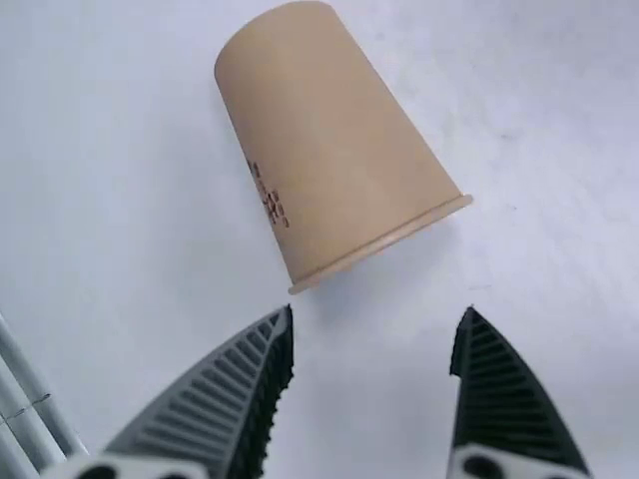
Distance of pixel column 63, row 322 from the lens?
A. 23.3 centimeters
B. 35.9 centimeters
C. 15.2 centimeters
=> B. 35.9 centimeters
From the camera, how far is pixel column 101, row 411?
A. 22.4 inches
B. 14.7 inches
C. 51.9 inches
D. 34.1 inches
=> B. 14.7 inches
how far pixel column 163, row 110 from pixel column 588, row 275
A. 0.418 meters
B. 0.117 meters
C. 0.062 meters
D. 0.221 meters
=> D. 0.221 meters
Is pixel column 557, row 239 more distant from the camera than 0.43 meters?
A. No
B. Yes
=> A. No
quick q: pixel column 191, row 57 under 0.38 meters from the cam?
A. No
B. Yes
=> B. Yes
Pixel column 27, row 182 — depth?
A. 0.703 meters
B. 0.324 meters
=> B. 0.324 meters
